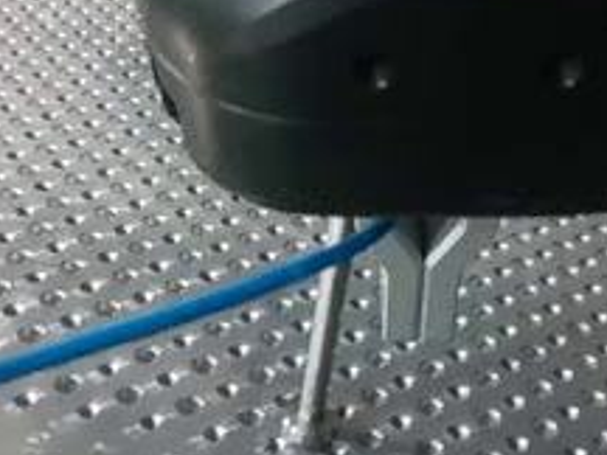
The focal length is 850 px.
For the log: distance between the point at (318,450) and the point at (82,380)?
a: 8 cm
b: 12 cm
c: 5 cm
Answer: a: 8 cm
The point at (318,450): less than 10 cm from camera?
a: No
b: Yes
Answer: a: No
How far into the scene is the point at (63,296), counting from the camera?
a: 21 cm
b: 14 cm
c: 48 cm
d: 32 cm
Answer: d: 32 cm
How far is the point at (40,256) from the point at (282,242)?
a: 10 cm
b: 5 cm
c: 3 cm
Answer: a: 10 cm
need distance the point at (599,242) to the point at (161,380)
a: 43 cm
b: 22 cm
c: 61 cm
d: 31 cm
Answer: b: 22 cm
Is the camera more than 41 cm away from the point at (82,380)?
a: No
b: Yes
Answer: a: No
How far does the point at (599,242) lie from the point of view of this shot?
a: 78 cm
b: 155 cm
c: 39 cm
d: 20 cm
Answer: c: 39 cm
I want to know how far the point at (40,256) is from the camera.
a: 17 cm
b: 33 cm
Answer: b: 33 cm
